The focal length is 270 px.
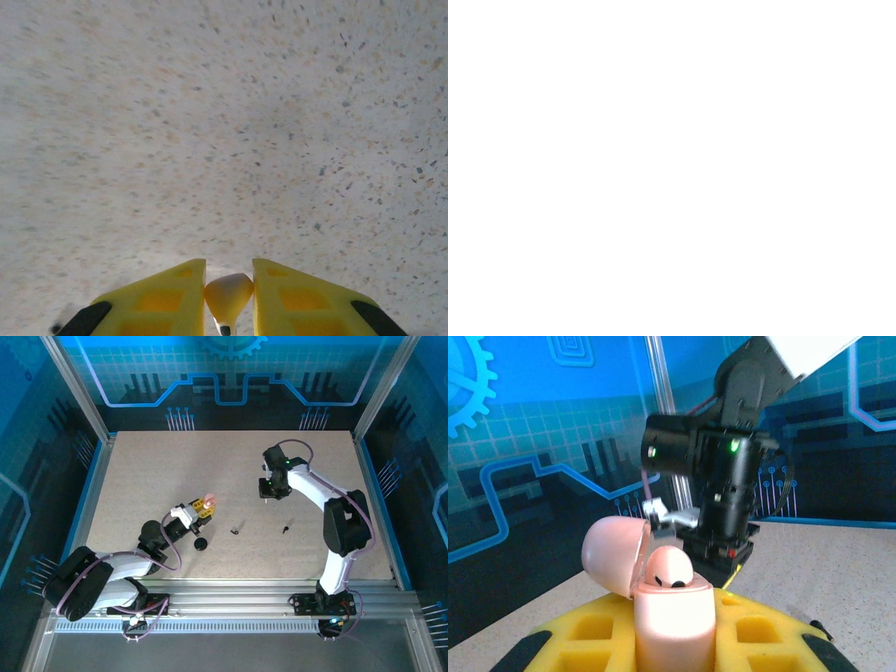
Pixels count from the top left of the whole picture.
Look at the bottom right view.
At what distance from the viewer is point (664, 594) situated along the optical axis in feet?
0.195

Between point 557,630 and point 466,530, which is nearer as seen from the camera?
point 557,630

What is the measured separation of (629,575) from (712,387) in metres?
0.794

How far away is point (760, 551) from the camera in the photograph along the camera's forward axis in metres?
0.583

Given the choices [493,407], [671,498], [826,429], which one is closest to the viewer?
[493,407]

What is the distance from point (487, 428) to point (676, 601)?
0.604 meters

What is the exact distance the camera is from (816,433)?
64.5 cm

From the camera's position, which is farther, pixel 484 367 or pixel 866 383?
pixel 866 383

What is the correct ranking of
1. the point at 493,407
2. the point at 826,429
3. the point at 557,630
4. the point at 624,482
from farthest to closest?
the point at 624,482 → the point at 826,429 → the point at 493,407 → the point at 557,630

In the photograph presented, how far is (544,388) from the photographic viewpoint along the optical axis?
0.601m

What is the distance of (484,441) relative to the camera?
20.23 inches

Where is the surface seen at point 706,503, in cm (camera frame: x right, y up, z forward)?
(3.8, 0.0, 29.9)

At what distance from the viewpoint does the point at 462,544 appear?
0.487 m

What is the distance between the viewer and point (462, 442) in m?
0.488

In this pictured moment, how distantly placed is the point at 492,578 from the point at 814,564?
0.611 meters

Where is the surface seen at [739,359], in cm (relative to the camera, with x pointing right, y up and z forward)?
(6.0, 12.7, 23.9)

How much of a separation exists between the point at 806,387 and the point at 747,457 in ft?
1.581

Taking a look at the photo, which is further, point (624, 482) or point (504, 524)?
point (624, 482)

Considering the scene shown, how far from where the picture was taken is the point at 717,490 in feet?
0.940

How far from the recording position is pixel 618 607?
2.84 inches

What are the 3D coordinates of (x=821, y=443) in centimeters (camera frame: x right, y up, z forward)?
(35.6, 14.3, 64.5)

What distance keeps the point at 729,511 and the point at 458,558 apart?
493 mm

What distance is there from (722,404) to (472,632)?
58.3 centimetres
